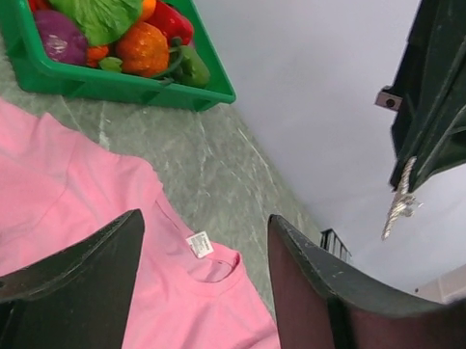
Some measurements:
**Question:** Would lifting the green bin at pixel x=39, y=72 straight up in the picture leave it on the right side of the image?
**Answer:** no

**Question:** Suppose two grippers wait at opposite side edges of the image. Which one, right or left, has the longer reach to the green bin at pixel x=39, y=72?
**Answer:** right

